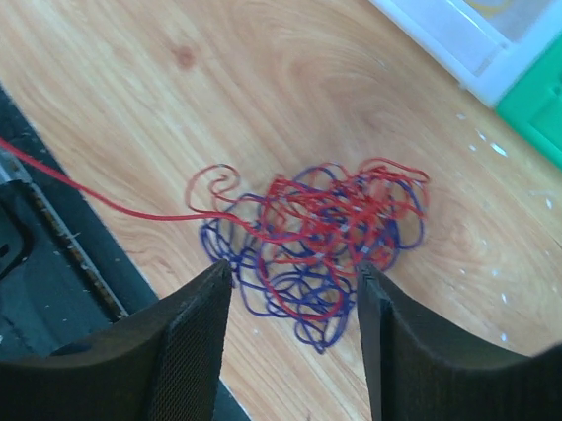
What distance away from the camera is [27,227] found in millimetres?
311

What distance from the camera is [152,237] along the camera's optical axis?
0.924 ft

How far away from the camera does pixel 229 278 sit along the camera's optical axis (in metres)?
0.140

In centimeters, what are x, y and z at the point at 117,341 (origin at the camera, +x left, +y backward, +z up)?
(3.0, -8.0, -2.4)

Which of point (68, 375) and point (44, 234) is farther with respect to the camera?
point (44, 234)

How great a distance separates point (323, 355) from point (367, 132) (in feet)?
0.432

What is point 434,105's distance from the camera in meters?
0.230

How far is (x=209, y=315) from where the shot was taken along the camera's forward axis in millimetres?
114

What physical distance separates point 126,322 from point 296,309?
0.166 m

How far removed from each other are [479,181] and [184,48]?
19.9 cm

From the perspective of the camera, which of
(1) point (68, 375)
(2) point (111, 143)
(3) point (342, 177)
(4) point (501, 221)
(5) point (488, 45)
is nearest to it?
(1) point (68, 375)

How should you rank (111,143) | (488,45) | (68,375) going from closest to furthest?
(68,375), (488,45), (111,143)

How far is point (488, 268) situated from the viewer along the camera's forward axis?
219 mm

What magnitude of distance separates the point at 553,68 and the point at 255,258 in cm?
18.0

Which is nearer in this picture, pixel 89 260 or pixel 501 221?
pixel 501 221

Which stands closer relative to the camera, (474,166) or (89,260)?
(474,166)

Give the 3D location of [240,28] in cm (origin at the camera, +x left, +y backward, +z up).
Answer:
(2.5, -26.7, 11.4)

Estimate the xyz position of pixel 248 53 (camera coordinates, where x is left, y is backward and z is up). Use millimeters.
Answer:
(19, -265, 97)

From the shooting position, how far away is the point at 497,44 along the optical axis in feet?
0.590

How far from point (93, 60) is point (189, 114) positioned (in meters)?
0.084

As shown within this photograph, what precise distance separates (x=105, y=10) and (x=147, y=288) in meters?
0.191

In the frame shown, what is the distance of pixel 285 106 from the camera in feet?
0.842

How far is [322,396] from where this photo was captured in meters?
0.245
